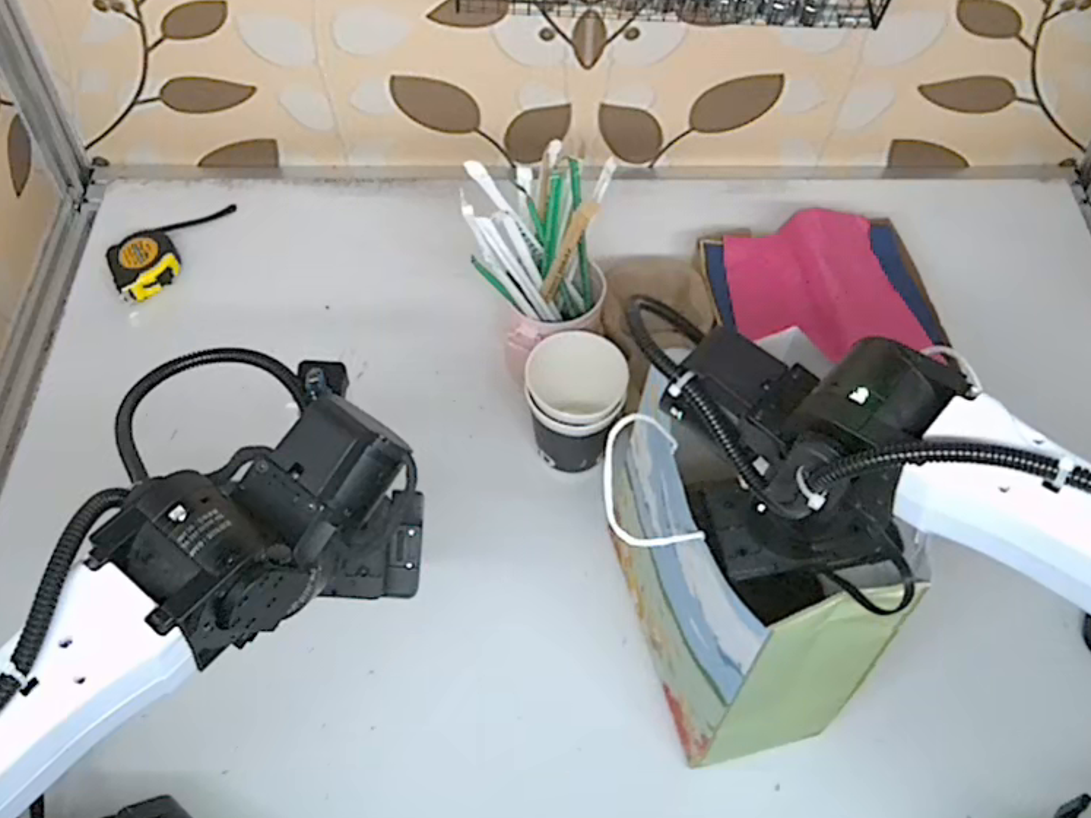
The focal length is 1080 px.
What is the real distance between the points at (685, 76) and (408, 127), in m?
0.313
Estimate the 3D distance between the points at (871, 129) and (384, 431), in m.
0.821
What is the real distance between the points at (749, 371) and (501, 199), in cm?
36.5
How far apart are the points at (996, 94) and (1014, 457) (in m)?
0.799
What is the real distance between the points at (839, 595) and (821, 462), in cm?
15.3
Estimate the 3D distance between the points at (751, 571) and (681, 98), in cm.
63.8
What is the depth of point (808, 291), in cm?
105.3
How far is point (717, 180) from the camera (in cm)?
123.4
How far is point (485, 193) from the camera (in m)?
0.924
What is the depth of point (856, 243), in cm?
109.4
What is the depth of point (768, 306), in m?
1.069
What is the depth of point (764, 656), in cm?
65.1
